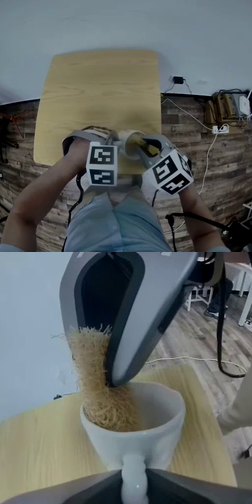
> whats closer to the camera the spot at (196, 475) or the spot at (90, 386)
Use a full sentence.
Comparing how far the spot at (196, 475) and the spot at (90, 386) are from the camera, the nearer is the spot at (90, 386).
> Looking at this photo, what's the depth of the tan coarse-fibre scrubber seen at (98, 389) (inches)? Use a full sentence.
Relative to the camera, the tan coarse-fibre scrubber seen at (98, 389) sits at a depth of 3.4 inches.
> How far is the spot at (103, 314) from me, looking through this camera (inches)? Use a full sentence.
In camera coordinates, the spot at (103, 314) has a depth of 3.9 inches.
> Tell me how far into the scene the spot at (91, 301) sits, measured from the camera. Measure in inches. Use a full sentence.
The spot at (91, 301) is at a depth of 3.5 inches.
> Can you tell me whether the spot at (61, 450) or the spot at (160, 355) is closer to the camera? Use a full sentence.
Comparing how far the spot at (61, 450) and the spot at (160, 355) are from the camera, the nearer is the spot at (61, 450).
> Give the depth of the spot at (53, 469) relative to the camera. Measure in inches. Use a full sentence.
The spot at (53, 469) sits 7.3 inches from the camera.
